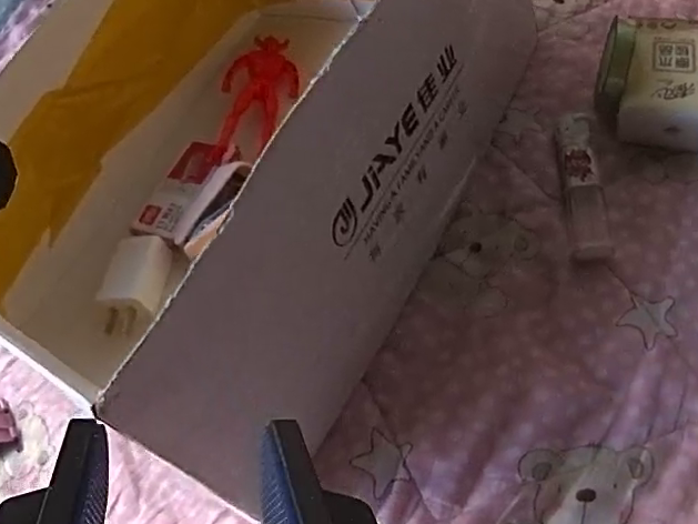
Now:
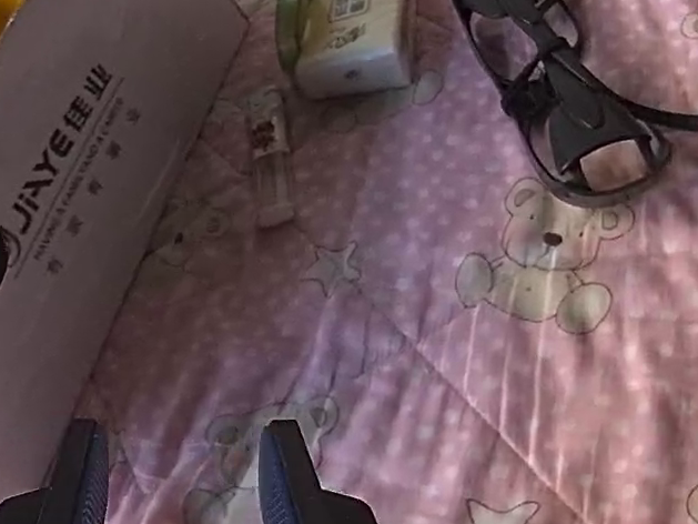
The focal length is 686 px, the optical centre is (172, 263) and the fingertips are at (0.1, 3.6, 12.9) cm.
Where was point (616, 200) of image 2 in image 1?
out of view
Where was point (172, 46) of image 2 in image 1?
[496, 44]
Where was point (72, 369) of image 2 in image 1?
[357, 367]
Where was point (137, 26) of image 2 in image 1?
[480, 15]
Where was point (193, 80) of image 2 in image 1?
[501, 84]
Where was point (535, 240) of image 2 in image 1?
out of view
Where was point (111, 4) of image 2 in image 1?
out of view
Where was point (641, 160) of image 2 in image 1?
out of view
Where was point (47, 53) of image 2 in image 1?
[410, 19]
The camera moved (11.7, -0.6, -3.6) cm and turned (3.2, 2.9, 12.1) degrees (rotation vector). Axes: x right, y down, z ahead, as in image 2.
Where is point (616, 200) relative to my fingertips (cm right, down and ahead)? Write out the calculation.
Match in image 1: out of view, so can't triangulate
Depth: about 20.0 cm
Right of the camera: about 15.3 cm
Down from the camera: about -2.2 cm
Offset = (right, down, depth) - fingertips = (15.3, -2.2, 20.0) - (0.1, 3.6, 12.9) = (15.2, -5.8, 7.1) cm
Would closing now pinch that exact spot? no
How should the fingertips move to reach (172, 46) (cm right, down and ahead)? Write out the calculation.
Match in image 1: (496, 44)
Lens distortion: too large to triangulate
Depth: about 34.1 cm
Right of the camera: about 0.0 cm
Down from the camera: about -11.2 cm
Offset = (right, down, depth) - fingertips = (0.0, -11.2, 34.1) - (0.1, 3.6, 12.9) = (-0.1, -14.8, 21.2) cm
Would closing now pinch that exact spot? no
